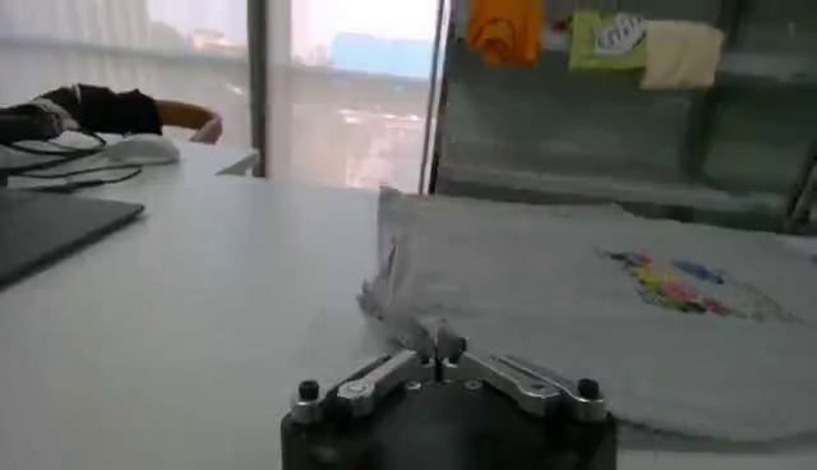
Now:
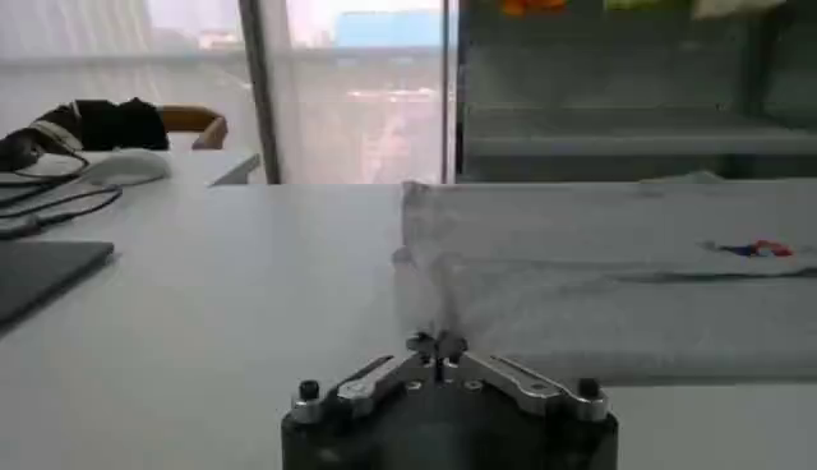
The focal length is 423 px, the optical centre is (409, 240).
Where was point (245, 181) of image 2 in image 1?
[244, 175]
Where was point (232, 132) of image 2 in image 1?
[226, 133]
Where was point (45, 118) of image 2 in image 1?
[47, 97]
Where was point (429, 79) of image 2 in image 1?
[416, 107]
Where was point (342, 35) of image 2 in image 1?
[338, 54]
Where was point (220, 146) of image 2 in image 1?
[214, 144]
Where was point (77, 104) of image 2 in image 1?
[79, 87]
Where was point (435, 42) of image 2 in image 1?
[425, 76]
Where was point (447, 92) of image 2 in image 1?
[430, 120]
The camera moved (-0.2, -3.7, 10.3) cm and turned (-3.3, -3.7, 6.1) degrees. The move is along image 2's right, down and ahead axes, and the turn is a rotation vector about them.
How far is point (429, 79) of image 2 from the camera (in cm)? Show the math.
Same point in image 1: (416, 107)
Lens distortion: small
Without the rotation = (416, 107) rotated by (3.3, 3.7, -6.1) degrees = (428, 78)
Parallax in x = 428 - 429 = -1 px, too small to triangulate
Depth ~ 150.6 cm
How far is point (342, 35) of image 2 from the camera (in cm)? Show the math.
Same point in image 1: (338, 54)
Lens distortion: small
Without the rotation = (338, 54) rotated by (3.3, 3.7, -6.1) degrees = (343, 34)
Parallax in x = 343 - 342 = 1 px, too small to triangulate
Depth ~ 148.8 cm
